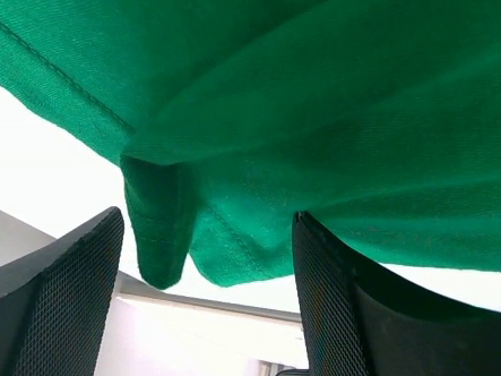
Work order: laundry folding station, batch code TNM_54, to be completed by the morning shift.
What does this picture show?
A wrinkled green cloth lies on a white surface, with two dark ridged gripper fingers reaching in from the bottom of the view.
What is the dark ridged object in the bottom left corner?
It is one of the gripper's fingers.
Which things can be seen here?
A green cloth, a white surface and two dark gripper fingers.
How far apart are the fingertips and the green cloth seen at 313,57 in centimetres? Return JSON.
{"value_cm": 8.2}
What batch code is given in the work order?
TNM_54
